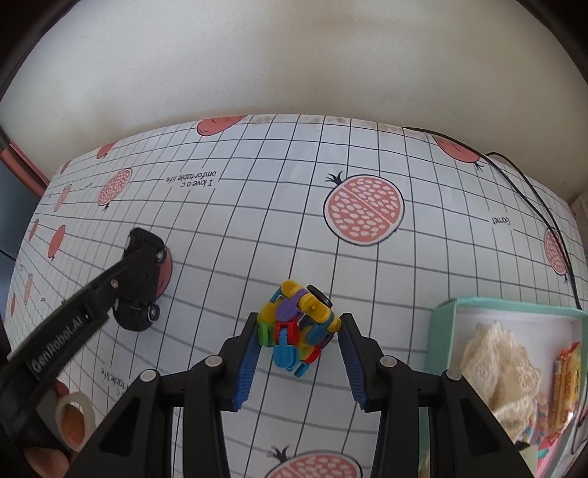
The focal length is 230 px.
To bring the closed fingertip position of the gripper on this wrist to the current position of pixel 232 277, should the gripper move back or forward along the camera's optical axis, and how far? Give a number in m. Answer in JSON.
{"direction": "forward", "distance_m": 0.030}

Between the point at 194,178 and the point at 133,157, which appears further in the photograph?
the point at 133,157

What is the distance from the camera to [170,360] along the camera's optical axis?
13.9cm

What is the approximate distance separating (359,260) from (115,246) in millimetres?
245

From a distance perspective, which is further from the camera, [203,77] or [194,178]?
[203,77]

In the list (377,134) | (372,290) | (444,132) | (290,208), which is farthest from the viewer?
(444,132)

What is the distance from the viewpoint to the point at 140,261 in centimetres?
12.7

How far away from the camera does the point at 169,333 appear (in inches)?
5.79

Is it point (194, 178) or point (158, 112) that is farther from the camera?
point (158, 112)

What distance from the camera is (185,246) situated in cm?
17.4

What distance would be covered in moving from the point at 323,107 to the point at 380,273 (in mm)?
258

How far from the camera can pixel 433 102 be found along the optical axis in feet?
0.68

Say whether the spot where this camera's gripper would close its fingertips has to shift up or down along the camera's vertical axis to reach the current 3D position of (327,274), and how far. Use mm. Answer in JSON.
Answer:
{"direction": "up", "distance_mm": 26}

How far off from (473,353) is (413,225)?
105mm

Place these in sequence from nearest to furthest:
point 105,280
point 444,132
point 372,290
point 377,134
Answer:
point 105,280 < point 372,290 < point 377,134 < point 444,132

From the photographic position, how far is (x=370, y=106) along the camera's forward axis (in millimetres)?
249

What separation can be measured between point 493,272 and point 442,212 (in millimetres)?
70

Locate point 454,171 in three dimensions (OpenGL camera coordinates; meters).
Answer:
(0.159, 0.089, -0.178)

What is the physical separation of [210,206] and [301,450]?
0.674 feet

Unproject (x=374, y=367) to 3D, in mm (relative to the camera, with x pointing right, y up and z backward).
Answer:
(28, -39, -72)

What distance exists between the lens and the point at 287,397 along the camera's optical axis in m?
0.12

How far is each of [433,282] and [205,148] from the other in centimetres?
26.4

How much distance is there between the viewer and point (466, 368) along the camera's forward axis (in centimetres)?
9.0

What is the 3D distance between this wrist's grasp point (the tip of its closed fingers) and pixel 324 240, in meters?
0.06

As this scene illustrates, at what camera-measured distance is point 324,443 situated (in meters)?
0.11

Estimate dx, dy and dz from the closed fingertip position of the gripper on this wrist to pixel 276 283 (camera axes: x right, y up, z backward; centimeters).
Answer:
(-1.6, 2.0, -2.5)

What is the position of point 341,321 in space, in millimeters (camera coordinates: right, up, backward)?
(21, -30, -104)
